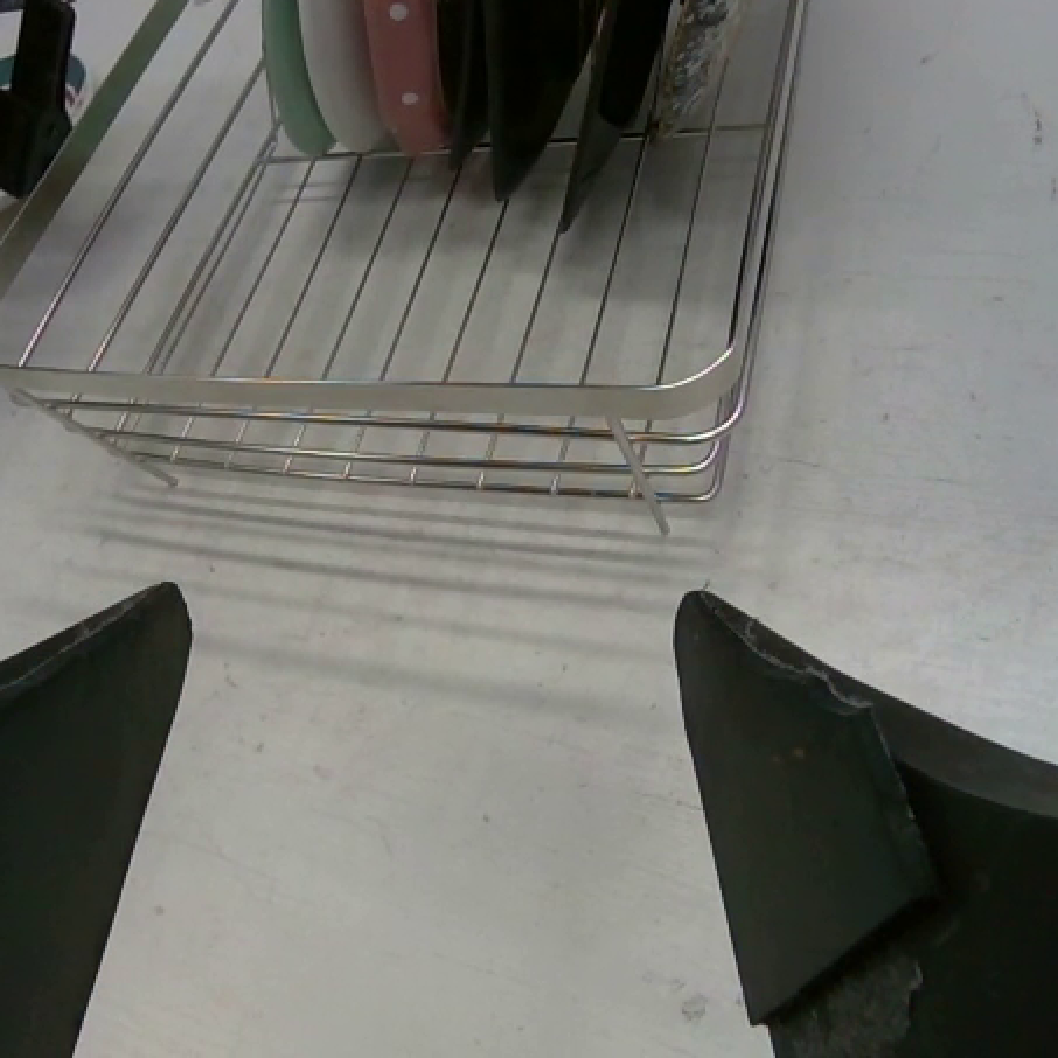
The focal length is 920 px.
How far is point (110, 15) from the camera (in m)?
0.721
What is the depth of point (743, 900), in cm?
11.5
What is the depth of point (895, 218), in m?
0.384
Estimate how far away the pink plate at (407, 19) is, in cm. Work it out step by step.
True size ≈ 2.7 cm
Edge pixels: (370, 48), (435, 43)
Size in pixels = √((435 − 370)² + (48 − 43)²) = 65 px
Distance = focal length × true size ÷ size in pixels = 920 × 2.7 ÷ 65 = 38.2 cm
